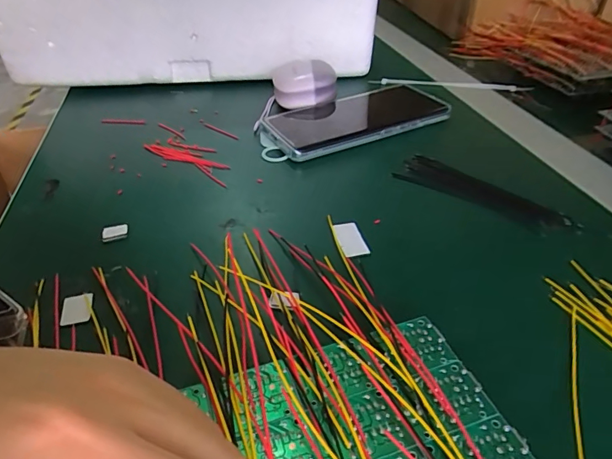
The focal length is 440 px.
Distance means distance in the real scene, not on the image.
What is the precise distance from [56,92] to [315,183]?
2.327 metres

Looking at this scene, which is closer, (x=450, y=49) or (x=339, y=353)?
(x=339, y=353)

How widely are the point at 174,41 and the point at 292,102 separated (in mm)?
143

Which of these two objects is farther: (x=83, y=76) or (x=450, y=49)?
(x=450, y=49)

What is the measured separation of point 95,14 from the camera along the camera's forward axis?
0.424 m

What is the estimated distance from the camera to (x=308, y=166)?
1.162 feet

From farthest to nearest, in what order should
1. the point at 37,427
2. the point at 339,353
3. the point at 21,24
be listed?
the point at 21,24 → the point at 339,353 → the point at 37,427

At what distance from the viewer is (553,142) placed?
371mm

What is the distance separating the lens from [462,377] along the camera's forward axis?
185 millimetres

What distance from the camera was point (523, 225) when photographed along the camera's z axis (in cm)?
29.0

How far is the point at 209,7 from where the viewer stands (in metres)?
0.426

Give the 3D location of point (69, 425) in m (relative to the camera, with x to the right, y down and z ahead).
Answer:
(-0.052, 0.043, 0.094)

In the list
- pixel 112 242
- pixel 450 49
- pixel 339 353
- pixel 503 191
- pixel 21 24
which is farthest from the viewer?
pixel 450 49

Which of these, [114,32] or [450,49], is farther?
[450,49]

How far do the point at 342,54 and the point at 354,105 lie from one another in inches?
2.90

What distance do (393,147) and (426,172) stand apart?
0.043 m

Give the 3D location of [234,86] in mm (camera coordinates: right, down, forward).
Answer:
(-80, -160, 488)

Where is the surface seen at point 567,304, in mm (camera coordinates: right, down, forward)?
(133, 38, 233)

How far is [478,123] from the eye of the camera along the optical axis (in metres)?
0.393

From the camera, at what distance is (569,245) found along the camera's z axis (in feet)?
0.907

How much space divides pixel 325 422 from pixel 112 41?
0.433m

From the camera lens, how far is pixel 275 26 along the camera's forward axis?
0.446m

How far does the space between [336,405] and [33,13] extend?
463 millimetres
